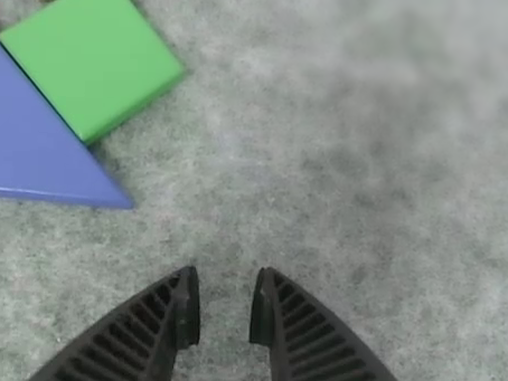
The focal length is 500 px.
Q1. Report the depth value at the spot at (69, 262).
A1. 136 mm.

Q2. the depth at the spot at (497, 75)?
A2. 182 mm.

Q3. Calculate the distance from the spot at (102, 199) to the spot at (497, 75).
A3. 142 mm.

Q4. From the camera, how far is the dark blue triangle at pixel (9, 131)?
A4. 126 mm.

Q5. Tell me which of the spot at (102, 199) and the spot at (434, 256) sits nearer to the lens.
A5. The spot at (102, 199).

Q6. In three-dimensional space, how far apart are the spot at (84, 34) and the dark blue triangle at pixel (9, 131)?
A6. 33 mm.

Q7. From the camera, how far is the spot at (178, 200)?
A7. 146 mm.

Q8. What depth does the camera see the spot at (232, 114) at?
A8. 154 mm.

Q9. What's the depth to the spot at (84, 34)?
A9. 137 mm.

